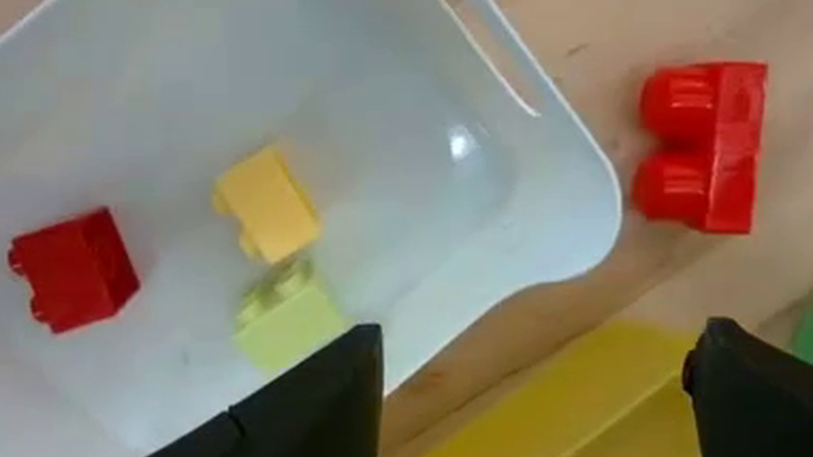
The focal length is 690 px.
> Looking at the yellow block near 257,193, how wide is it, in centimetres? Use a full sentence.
For the yellow block near 257,193, the width is 2.2 centimetres.
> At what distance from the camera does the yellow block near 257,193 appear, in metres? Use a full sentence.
From where the picture was taken, the yellow block near 257,193 is about 0.215 metres away.
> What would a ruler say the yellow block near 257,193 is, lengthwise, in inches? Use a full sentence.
A ruler laid along the yellow block near 257,193 would read about 1.3 inches.
